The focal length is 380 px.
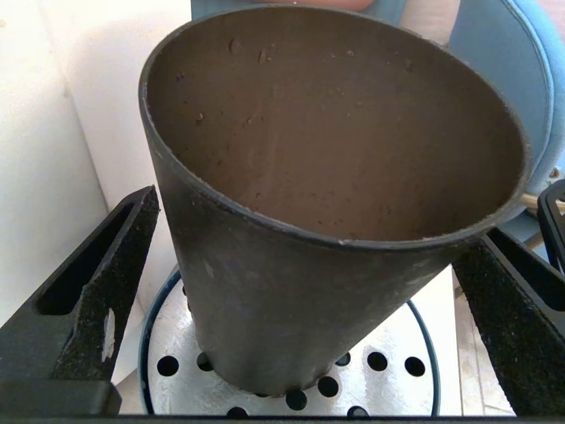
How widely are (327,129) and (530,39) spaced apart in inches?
22.39

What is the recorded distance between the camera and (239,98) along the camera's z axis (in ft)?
0.497

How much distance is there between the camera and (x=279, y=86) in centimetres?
15.4

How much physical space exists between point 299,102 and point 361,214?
59 mm

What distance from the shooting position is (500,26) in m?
0.653

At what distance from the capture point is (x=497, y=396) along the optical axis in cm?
94.1

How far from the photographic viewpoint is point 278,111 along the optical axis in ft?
0.528

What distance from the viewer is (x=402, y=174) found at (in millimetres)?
155

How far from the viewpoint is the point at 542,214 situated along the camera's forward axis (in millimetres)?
389

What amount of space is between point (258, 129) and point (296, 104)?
19 mm

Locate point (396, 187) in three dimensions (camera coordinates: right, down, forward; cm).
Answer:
(4.6, -1.0, 15.9)

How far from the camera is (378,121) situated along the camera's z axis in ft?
0.510

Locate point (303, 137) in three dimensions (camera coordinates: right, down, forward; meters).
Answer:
(0.009, -0.033, 0.171)

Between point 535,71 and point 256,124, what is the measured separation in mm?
576

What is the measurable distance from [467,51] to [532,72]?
246mm

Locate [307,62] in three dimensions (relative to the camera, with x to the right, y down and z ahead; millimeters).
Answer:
(10, -58, 151)

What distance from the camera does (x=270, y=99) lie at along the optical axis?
157mm

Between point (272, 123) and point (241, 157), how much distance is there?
2.0 cm
